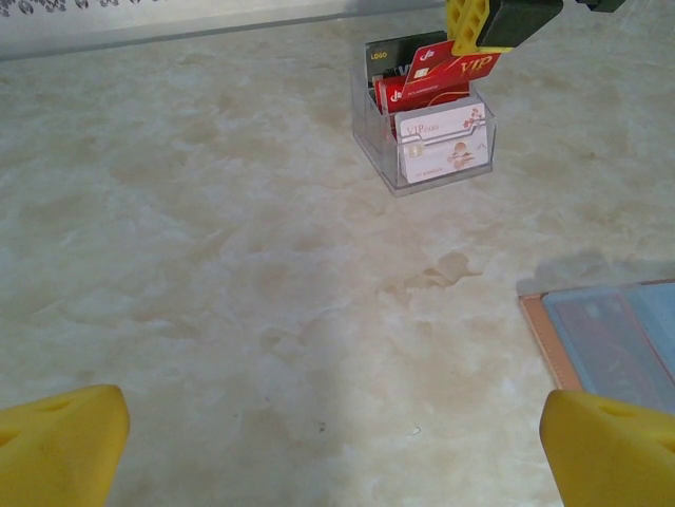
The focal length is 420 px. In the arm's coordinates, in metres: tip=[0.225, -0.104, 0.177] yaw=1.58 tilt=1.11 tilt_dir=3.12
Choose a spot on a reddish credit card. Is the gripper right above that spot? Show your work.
Reddish credit card: at (437, 69)
Spot straight below the gripper: (316, 506)
Gap right in the picture ≈ 0.087 m
Gap up in the picture ≈ 0.288 m
Picture right, in the arm's axes = (cos(yaw), sin(yaw)) = (cos(1.58), sin(1.58)) = (-0.009, 1.000)
Picture up, in the arm's axes = (-sin(yaw), cos(yaw)) = (-1.000, -0.009)
Move = gap right · picture right + gap up · picture up = 0.087 · (-0.009, 1.000) + 0.288 · (-1.000, -0.009) = (-0.289, 0.084) m
Goal = tip + move = (0.225, -0.104) + (-0.289, 0.084) = (-0.064, -0.020) m
Length of the move = √((-0.289)² + 0.084²) = 0.301 m
Lined up (within 0.02 m)? 0.301 ≥ 0.02, so no
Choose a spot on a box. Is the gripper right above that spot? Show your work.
Box: at (390, 153)
Spot straight below the gripper: (316, 506)
Gap right in the picture ≈ 0.059 m
Gap up in the picture ≈ 0.269 m
Picture right, in the arm's axes = (cos(yaw), sin(yaw)) = (cos(1.58), sin(1.58)) = (-0.009, 1.000)
Picture up, in the arm's axes = (-sin(yaw), cos(yaw)) = (-1.000, -0.009)
Move = gap right · picture right + gap up · picture up = 0.059 · (-0.009, 1.000) + 0.269 · (-1.000, -0.009) = (-0.270, 0.057) m
Goal = tip + move = (0.225, -0.104) + (-0.270, 0.057) = (-0.045, -0.047) m
Length of the move = √((-0.270)² + 0.057²) = 0.276 m
Lined up (within 0.02 m)? 0.276 ≥ 0.02, so no
